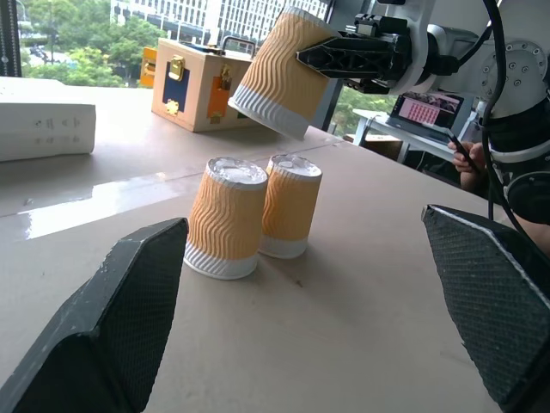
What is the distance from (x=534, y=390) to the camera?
0.065 m

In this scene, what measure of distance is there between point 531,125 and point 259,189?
0.876 feet

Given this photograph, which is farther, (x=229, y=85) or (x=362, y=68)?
(x=229, y=85)

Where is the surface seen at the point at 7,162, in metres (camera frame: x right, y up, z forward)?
(-0.279, 0.047, 0.345)

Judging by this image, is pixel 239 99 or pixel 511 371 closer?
pixel 511 371

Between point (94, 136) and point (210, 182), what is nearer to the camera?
point (210, 182)

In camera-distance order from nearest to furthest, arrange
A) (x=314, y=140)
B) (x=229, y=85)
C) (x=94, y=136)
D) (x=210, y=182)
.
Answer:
(x=210, y=182)
(x=94, y=136)
(x=229, y=85)
(x=314, y=140)

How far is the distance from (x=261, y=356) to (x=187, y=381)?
0.051 metres

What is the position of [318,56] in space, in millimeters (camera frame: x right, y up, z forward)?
(35, 127, 283)

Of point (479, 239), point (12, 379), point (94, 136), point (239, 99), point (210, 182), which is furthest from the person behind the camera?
point (94, 136)

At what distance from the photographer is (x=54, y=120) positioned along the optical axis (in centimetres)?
35.8

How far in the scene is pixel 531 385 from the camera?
0.061 meters

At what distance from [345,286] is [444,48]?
232mm

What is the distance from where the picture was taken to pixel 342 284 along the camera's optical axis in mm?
322

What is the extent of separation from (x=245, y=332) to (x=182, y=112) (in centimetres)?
46.2

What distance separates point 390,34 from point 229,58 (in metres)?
0.352

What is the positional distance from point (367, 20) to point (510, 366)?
30.7 centimetres

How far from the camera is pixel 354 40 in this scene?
276mm

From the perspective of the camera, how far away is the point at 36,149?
0.359m

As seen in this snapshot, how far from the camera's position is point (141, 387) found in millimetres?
67

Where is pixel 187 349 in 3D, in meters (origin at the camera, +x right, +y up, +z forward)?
(-0.056, -0.090, 0.212)

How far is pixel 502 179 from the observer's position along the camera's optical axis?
0.365 m

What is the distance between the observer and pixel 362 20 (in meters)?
0.299
